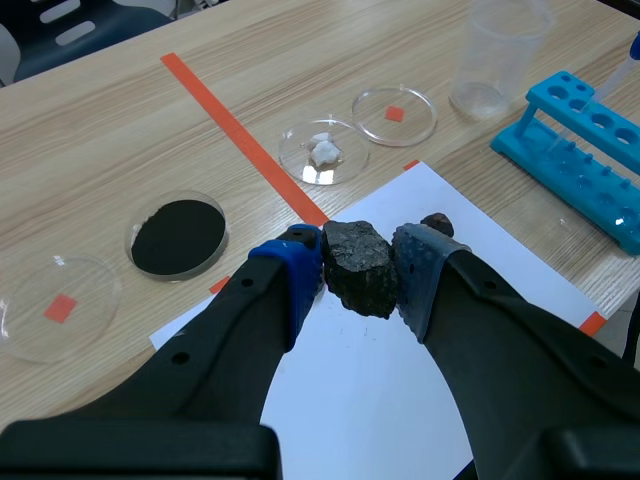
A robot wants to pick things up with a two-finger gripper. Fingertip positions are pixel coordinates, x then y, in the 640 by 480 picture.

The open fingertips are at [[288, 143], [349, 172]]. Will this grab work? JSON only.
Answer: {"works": true}

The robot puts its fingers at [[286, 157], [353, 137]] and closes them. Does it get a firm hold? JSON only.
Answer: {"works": true}

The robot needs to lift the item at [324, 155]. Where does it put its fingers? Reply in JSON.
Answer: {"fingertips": [[287, 156], [362, 155]]}

